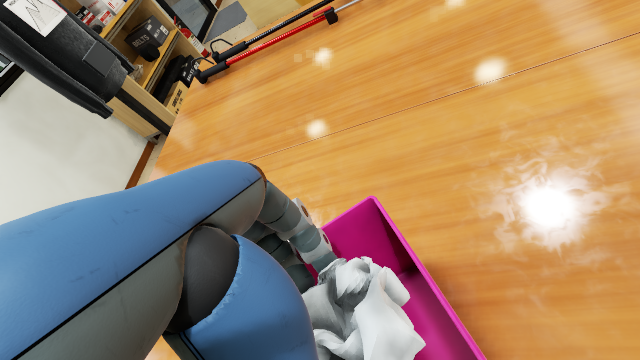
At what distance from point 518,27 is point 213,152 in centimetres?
87.3

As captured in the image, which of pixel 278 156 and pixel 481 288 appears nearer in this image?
pixel 481 288

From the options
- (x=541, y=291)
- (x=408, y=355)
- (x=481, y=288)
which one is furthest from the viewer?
(x=481, y=288)

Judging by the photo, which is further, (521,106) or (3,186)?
(3,186)

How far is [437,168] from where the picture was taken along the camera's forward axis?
58.8 centimetres

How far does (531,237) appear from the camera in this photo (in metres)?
0.454

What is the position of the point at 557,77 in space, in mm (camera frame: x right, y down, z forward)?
(431, -186, 571)

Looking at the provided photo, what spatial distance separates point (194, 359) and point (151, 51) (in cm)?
323.2

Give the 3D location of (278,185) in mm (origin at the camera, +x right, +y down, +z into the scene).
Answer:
(-102, 14, 775)

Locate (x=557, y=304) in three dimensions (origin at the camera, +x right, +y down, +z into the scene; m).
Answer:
(0.302, 0.158, 0.400)

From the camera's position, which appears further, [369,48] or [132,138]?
[132,138]

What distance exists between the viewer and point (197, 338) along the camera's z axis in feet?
0.340

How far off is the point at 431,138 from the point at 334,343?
50.1 centimetres

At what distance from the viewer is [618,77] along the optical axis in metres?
0.518

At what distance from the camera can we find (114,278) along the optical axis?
0.252ft

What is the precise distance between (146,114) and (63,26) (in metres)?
0.655

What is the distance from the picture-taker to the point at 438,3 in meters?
0.863

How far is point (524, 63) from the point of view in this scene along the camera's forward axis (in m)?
0.622

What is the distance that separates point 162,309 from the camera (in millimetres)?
89

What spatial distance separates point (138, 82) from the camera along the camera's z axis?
8.834 feet

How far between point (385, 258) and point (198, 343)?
38.7 cm

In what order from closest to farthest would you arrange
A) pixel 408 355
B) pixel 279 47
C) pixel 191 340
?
pixel 191 340, pixel 408 355, pixel 279 47

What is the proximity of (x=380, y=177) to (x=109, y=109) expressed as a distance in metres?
1.986
